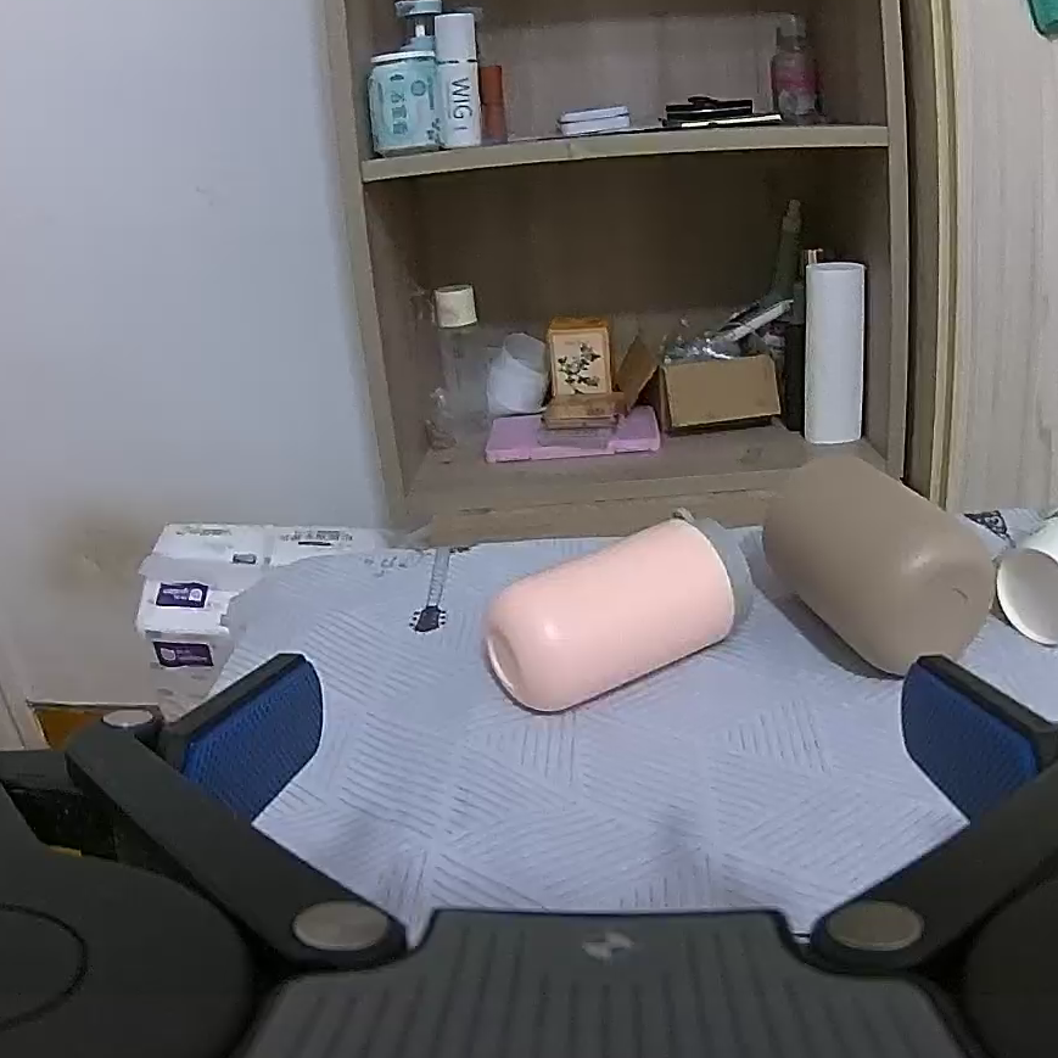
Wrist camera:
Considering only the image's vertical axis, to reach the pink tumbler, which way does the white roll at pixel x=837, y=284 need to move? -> down
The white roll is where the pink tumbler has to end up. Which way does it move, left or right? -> right
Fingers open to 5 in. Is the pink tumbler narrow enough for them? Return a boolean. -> True
